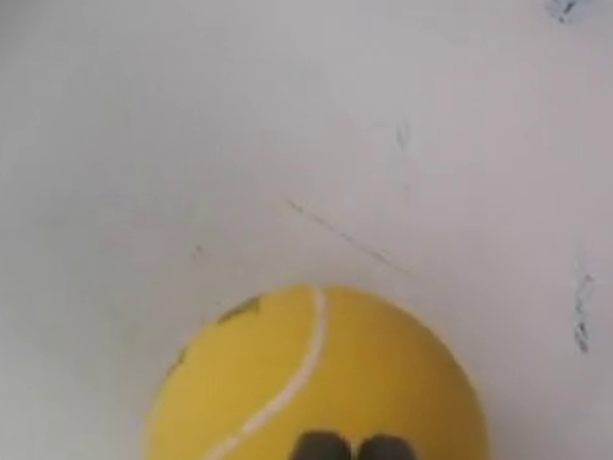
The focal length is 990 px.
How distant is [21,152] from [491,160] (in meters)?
0.094

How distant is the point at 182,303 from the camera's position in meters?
0.199

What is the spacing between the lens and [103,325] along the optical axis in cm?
19.8

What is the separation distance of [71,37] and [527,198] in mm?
98

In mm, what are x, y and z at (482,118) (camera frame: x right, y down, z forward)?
(37, -23, 206)

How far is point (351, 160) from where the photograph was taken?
20.3 cm

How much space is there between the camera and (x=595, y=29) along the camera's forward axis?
209 mm

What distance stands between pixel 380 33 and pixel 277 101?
0.084ft

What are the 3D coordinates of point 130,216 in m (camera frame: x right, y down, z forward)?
(-0.035, -0.003, 0.198)

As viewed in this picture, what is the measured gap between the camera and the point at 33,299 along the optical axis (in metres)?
0.196

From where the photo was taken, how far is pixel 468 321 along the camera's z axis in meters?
0.206

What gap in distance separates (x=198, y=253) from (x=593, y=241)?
0.083m

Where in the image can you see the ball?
(287, 382)

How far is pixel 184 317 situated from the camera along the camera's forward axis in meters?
0.200

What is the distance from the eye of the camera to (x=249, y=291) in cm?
20.1
